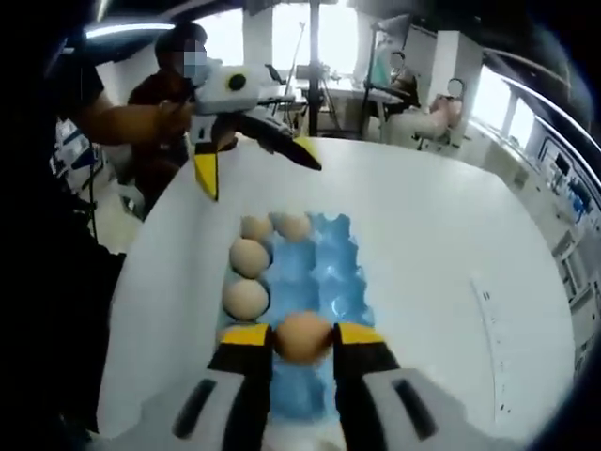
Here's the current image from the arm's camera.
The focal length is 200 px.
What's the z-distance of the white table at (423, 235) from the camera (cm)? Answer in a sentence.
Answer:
From the viewpoint of this photo, the white table at (423, 235) is 28.1 centimeters away.
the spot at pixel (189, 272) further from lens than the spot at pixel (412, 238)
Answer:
no
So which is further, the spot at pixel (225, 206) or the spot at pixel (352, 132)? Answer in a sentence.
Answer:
Of the two, the spot at pixel (225, 206) and the spot at pixel (352, 132), the farther is the spot at pixel (352, 132).
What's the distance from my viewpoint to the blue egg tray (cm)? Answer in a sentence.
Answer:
In camera coordinates, the blue egg tray has a depth of 20.2 centimeters.
